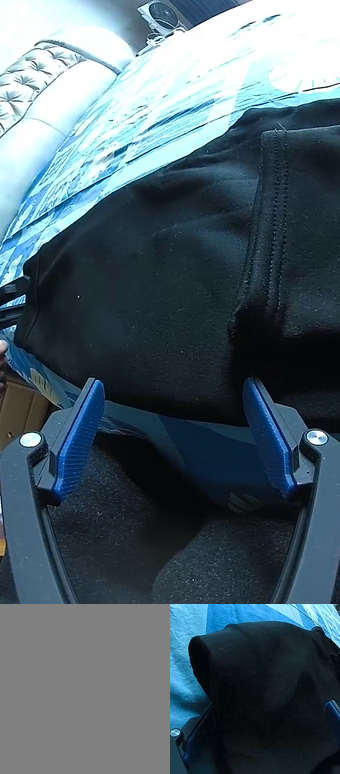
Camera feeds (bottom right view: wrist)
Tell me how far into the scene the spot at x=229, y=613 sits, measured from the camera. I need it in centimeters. Depth: 15.0 cm.
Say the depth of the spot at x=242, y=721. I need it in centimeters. That's 10.4 cm.
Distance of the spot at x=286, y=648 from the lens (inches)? 5.7 in from the camera.
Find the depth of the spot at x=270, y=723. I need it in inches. That's 4.6 in.
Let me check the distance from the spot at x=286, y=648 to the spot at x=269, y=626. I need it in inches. approx 1.1 in
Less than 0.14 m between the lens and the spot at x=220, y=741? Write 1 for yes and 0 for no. 1
